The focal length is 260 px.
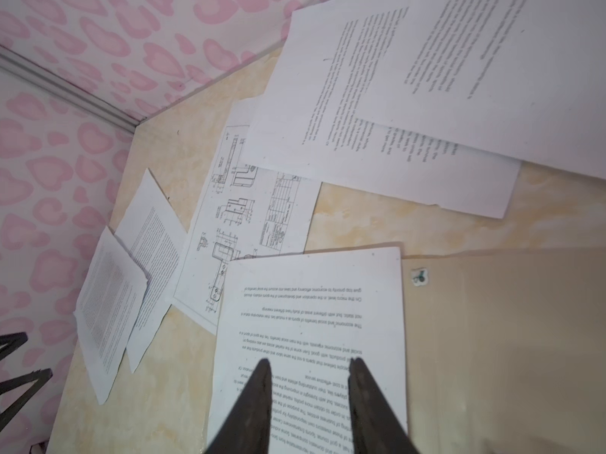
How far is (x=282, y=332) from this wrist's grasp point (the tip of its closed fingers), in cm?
15.9

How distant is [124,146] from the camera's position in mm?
699

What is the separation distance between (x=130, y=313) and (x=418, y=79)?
0.52 metres

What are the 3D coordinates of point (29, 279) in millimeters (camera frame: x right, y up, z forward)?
(-593, -106, 565)

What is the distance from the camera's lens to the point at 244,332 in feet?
0.90

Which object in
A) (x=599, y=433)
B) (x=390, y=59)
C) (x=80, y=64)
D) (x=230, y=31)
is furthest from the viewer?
(x=80, y=64)

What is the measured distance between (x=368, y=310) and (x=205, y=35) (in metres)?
0.46

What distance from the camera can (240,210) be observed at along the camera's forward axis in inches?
12.93

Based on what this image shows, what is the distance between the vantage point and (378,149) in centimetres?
23.1

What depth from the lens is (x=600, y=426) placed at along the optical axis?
122 mm

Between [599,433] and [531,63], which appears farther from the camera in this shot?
[531,63]

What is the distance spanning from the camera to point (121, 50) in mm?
472

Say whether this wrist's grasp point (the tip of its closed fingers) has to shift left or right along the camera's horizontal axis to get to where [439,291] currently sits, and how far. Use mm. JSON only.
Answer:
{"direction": "right", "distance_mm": 95}

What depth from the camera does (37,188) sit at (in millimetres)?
575

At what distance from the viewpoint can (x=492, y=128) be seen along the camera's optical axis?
17.9 cm

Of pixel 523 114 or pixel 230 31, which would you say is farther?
pixel 230 31

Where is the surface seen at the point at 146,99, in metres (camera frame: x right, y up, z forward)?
(-0.364, 0.277, 0.601)

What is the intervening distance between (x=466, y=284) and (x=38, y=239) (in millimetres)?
804

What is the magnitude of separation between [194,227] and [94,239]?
0.46 metres

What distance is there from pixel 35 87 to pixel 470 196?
0.84 meters

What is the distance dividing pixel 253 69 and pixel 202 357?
0.38 metres

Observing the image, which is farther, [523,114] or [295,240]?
[295,240]

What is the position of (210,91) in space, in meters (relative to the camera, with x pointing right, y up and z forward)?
(-0.165, 0.226, 0.460)

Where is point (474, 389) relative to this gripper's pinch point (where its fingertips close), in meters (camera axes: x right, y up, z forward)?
(0.104, -0.042, 0.059)

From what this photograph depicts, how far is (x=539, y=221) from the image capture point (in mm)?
154

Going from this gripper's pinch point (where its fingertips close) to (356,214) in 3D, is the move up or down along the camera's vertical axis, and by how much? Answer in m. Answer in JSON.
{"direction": "up", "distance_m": 0.061}

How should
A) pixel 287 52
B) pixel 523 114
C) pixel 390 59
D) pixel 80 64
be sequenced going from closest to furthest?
pixel 523 114
pixel 390 59
pixel 287 52
pixel 80 64
